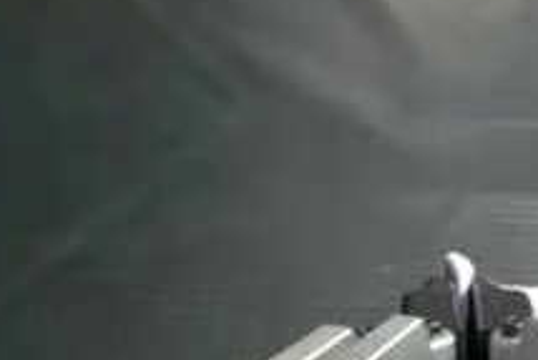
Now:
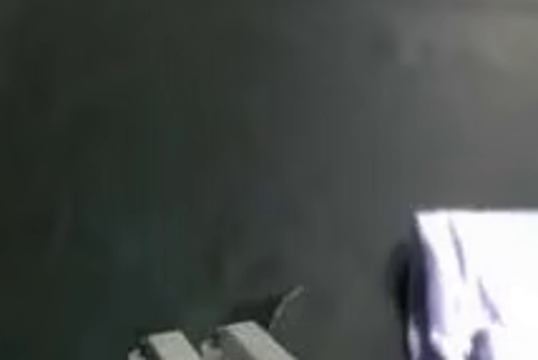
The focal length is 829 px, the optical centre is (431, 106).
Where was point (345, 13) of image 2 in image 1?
[290, 232]
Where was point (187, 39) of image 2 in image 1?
out of view
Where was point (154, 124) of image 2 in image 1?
out of view
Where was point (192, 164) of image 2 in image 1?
out of view
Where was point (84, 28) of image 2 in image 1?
out of view
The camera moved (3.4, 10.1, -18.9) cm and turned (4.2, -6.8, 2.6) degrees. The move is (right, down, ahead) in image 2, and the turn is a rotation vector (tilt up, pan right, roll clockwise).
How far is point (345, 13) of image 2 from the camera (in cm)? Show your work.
Match in image 1: (290, 232)
Lens distortion: small
Corrected for the turn = (290, 232) rotated by (-4.2, 6.8, -2.6) degrees = (396, 297)
Parallax in y = 297 - 13 = 284 px
Pixels from centre = 297 - 106 = 191 px
Depth = (focal length * move down - pixels from centre * move ahead) / parallax = (829 * 10.1 - 191 * (-18.9)) / 284 = (8372.9 - (-3609.9)) / 284 = 11982.8 / 284 = 42.2 cm
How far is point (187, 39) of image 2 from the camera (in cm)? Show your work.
Match in image 1: out of view, so can't triangulate
Depth ≈ 39.7 cm
